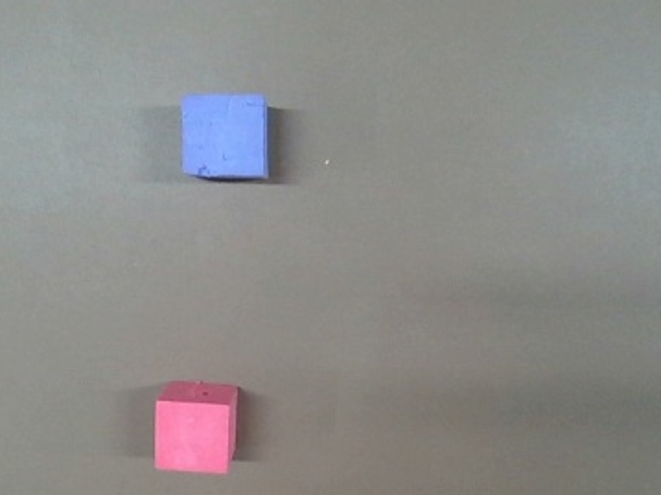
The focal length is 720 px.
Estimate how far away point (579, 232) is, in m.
0.60
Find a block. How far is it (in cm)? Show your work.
Position in the image: (227, 127)
Edge pixels: (183, 137), (266, 137)
Size in the image = 266 - 183 = 83 px
Actual size ≈ 6.2 cm
Depth = focal length * actual size / size in the image = 720 * 6.2 / 83 = 53.8 cm
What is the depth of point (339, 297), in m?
0.61
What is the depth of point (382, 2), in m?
0.57
